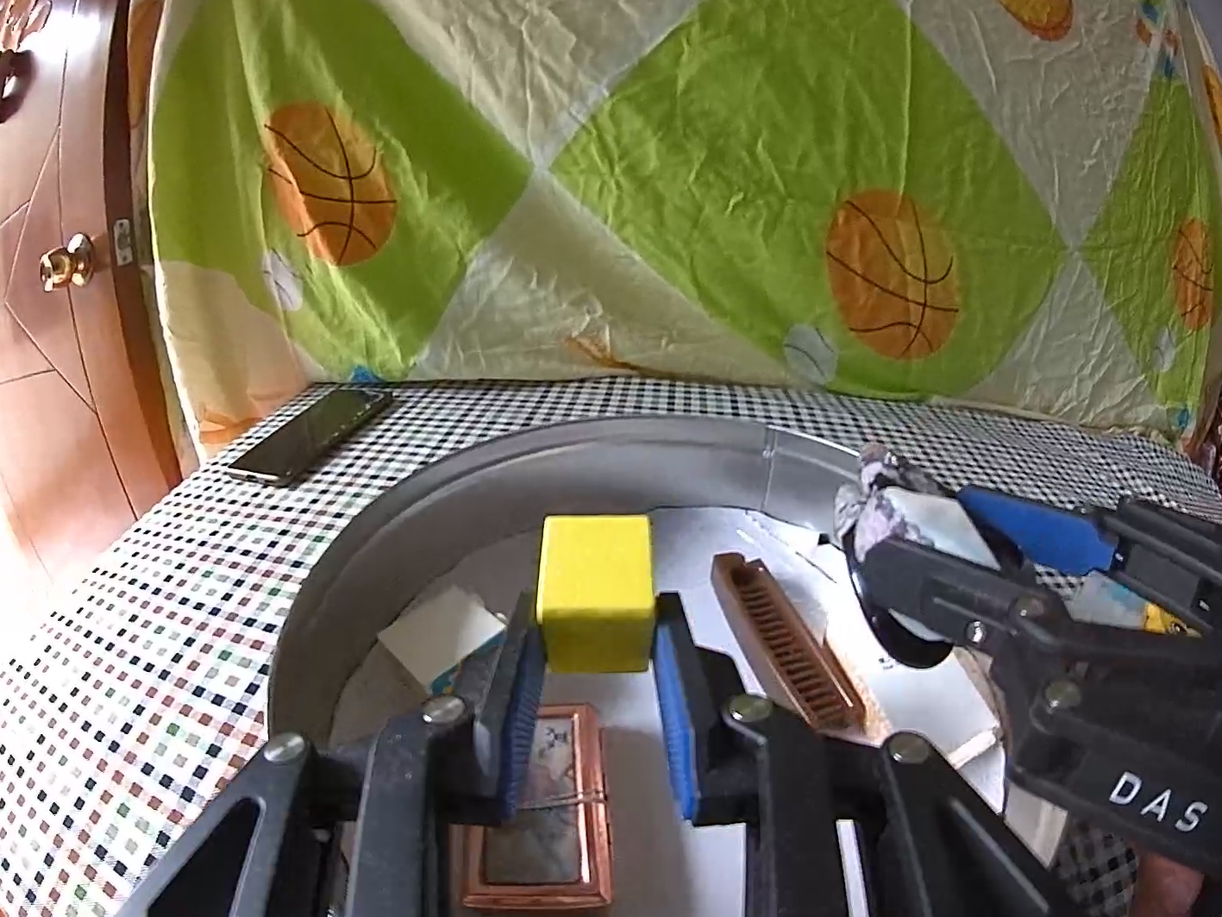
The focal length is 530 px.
Suppose the image is cut in two down the middle and only the right piece is saved. Is the dark phone in the saved piece?
No
If a photographer sorted just the brown ribbed comb-like bar and the dark phone into near and far layers, would the brown ribbed comb-like bar go in the background or the foreground?
The foreground
In a selfie-style mirrored version of this photo, is the dark phone on the right side?
Yes
Which should a helper touch first if told to work through the objects from right to left in this photo, the small white printed cube near (440, 631) or the brown ribbed comb-like bar?
The brown ribbed comb-like bar
If someone denied that the yellow foam cube near (594, 589) is farther from the camera than the brown ribbed comb-like bar, would they be right or wrong?
Right
Judging sizes from this photo as if everything were the same distance away, would you underestimate or overestimate the size of the yellow foam cube near (594, 589) relative to the dark phone?
Overestimate
